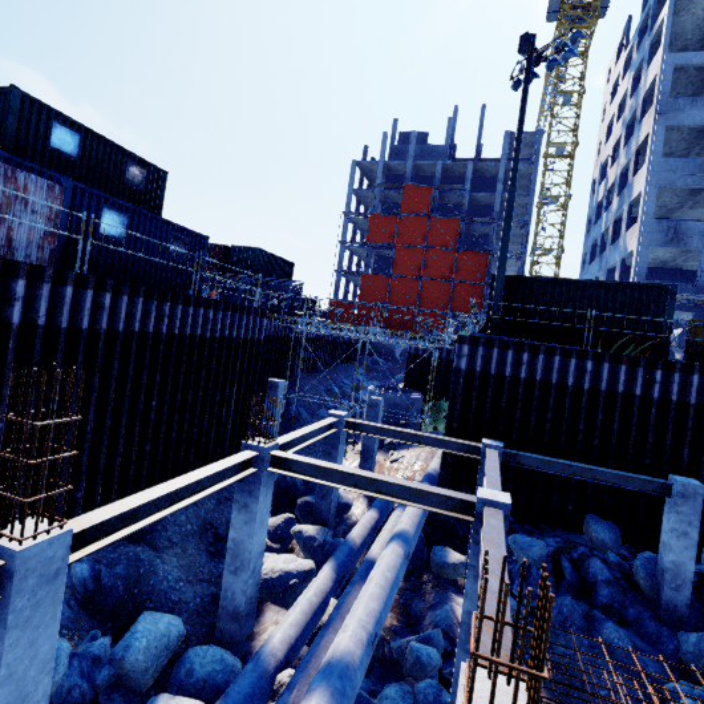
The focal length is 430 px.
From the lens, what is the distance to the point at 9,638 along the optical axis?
460cm

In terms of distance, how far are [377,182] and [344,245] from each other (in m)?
9.59

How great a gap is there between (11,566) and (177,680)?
16.1ft

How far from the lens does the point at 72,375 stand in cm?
482

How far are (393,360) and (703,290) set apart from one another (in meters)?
26.3

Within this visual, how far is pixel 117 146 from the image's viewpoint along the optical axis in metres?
15.6

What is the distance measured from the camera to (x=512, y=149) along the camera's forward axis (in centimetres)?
6434

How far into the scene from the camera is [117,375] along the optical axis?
1124 cm

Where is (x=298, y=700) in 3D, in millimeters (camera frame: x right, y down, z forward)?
(-824, 5403, 6896)

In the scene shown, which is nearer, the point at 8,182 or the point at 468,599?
the point at 468,599

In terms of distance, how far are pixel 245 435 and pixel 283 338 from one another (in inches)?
450

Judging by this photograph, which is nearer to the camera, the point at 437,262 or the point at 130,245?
the point at 130,245

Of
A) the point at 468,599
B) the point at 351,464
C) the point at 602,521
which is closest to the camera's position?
the point at 468,599

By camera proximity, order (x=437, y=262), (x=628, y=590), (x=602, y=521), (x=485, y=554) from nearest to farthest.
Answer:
(x=485, y=554)
(x=628, y=590)
(x=602, y=521)
(x=437, y=262)

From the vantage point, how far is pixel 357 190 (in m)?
58.5

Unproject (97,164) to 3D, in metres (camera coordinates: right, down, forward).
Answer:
(-8.92, -6.64, 14.92)

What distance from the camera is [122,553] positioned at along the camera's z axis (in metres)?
11.1

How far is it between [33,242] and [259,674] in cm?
1114

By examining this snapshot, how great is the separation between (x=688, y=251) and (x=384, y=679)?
32.2 metres

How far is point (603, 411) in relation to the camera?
13.8m

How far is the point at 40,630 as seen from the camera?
4911 mm

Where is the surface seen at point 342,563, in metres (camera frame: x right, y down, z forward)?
(-0.25, 5.65, 11.69)

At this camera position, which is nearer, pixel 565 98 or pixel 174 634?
pixel 174 634
